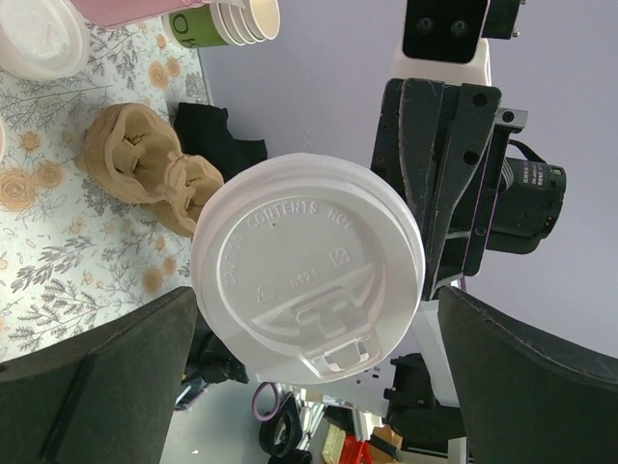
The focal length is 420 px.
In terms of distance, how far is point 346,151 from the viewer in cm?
76.7

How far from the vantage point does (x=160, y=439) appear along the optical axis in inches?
4.59

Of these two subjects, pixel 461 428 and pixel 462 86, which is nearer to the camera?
pixel 462 86

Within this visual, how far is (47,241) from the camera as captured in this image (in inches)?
18.52

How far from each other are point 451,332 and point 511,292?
2.293 feet

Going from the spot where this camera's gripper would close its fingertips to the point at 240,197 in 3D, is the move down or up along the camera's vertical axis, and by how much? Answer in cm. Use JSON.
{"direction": "up", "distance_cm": 3.1}

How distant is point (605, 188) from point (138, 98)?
28.35 inches

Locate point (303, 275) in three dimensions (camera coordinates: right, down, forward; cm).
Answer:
(-0.2, 1.5, 14.5)

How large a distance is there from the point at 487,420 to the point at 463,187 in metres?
0.117

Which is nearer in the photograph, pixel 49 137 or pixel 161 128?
pixel 49 137

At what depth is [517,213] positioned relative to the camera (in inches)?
11.41

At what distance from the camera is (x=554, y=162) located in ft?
2.116

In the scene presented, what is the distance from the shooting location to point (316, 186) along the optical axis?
133 millimetres

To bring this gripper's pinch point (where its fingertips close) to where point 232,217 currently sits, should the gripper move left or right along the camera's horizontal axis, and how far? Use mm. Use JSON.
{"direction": "left", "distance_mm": 28}

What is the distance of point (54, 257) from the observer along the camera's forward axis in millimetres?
478

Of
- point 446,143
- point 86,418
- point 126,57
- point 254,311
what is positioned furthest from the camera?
point 126,57

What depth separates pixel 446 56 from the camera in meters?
0.233

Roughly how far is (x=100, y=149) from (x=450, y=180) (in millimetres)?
397

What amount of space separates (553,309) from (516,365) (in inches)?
30.11

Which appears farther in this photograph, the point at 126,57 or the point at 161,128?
the point at 126,57

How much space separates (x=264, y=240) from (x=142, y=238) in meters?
0.507

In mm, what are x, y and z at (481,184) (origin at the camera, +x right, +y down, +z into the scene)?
(94, -26, 223)

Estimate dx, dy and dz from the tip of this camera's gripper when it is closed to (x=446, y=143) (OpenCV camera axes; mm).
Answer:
(66, -65, 59)

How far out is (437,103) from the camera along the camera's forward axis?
21.4cm

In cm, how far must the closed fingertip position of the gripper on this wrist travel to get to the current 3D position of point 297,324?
1.5

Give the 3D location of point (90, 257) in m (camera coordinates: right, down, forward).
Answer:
(-0.270, 0.032, 0.521)

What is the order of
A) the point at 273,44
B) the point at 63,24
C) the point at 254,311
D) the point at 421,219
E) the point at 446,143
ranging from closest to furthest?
the point at 254,311
the point at 421,219
the point at 446,143
the point at 63,24
the point at 273,44
